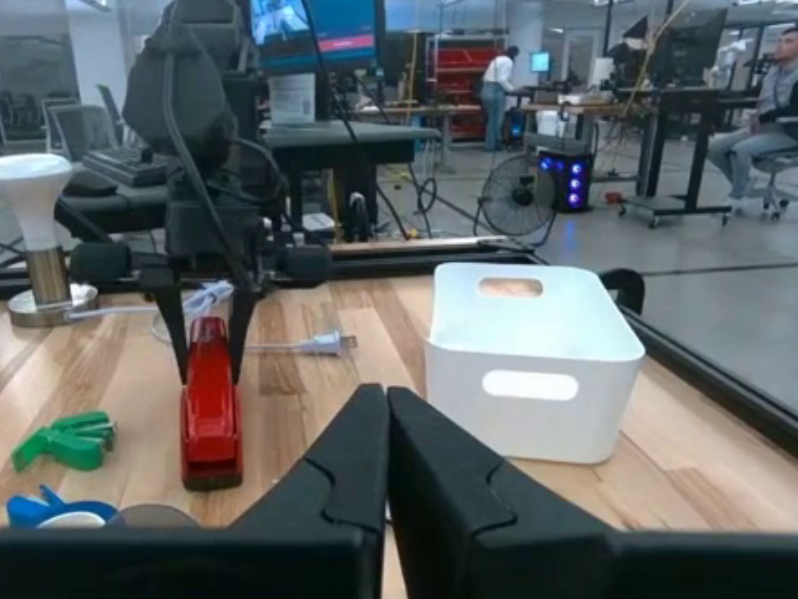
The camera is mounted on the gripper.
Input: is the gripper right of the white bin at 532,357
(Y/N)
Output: N
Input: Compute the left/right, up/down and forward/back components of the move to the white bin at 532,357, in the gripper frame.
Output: right: 11.7 centimeters; down: 10.4 centimeters; forward: 24.8 centimeters
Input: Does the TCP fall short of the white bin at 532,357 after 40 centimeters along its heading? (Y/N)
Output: N
